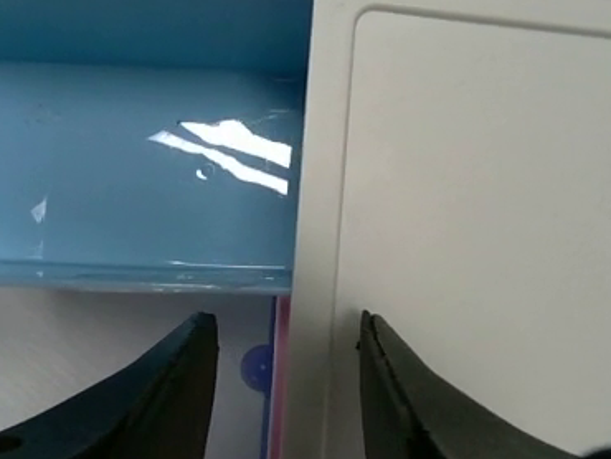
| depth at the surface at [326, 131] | 0.146 metres |
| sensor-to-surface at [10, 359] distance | 0.290 metres |
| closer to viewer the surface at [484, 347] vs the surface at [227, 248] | The surface at [484, 347] |
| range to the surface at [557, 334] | 0.149 metres |
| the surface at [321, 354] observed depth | 0.144 metres |
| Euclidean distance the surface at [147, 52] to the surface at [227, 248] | 0.067 metres |
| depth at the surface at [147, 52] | 0.202 metres |
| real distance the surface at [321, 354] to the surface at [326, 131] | 0.050 metres |
